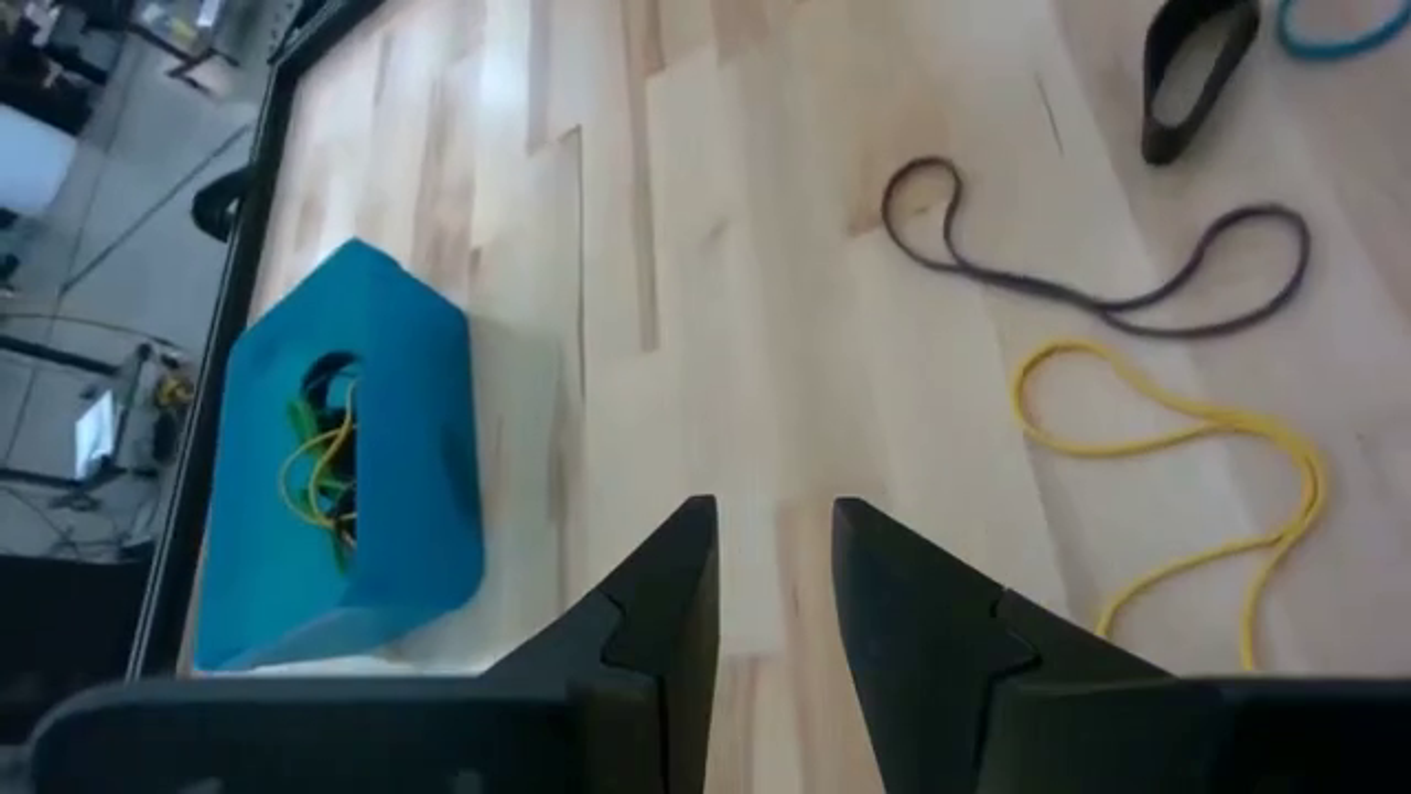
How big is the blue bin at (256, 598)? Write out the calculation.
Real span: about 19.5 cm
Edge pixels: (338, 250), (338, 653)
Span in the image = 653 - 250 = 403 px
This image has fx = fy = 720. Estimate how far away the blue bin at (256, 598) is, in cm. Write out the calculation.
Distance from the camera = focal length * real span / span in the image = 720 * 19.5 / 403 = 34.8 cm
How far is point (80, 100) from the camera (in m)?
4.71
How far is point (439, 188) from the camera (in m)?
0.46
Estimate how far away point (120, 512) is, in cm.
273.7
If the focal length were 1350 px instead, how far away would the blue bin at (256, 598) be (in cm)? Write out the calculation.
Distance from the camera = focal length * real span / span in the image = 1350 * 19.5 / 403 = 65.3 cm
